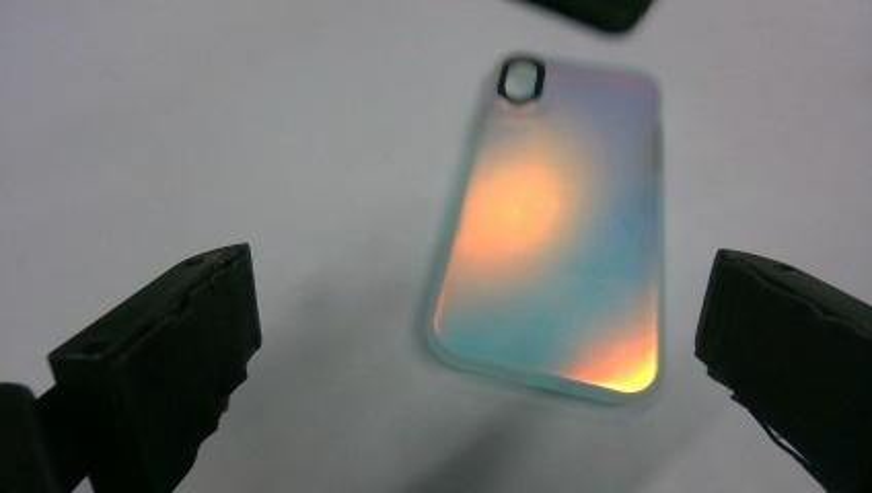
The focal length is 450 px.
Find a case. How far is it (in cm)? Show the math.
Location: (550, 224)
Opposite edges: (458, 212), (662, 243)
Span in the image = √((662 - 458)² + (243 - 212)²) = 206 px
True span ≈ 7.8 cm
Depth = focal length × true span / span in the image = 450 × 7.8 / 206 = 17.0 cm
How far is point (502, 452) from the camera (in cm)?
13.4
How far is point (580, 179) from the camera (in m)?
0.184
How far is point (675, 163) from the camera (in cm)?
18.8
